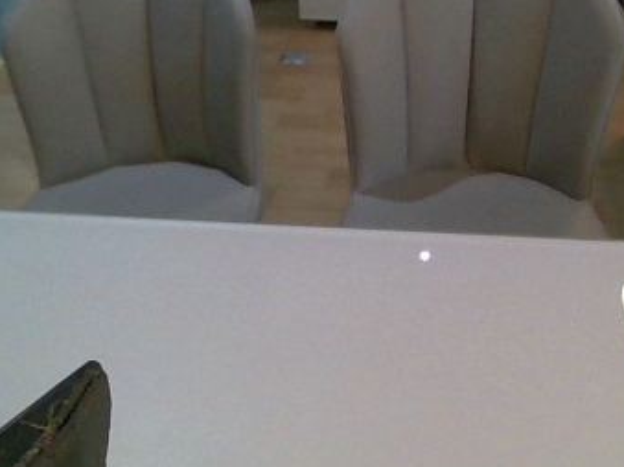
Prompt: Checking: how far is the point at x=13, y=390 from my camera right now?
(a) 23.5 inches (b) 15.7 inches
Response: (a)

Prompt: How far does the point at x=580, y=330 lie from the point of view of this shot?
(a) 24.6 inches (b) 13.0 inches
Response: (a)

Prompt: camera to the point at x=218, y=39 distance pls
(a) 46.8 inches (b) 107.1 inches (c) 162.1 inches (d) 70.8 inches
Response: (a)

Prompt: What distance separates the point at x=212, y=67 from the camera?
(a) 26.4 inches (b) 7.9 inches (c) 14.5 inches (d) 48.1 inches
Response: (d)

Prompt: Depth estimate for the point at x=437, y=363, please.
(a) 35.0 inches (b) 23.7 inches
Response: (b)

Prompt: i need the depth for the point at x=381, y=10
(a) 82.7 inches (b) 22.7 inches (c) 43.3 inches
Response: (c)

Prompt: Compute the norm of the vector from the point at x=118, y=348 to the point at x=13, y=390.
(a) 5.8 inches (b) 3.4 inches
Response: (b)

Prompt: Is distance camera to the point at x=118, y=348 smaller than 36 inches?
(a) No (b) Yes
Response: (b)

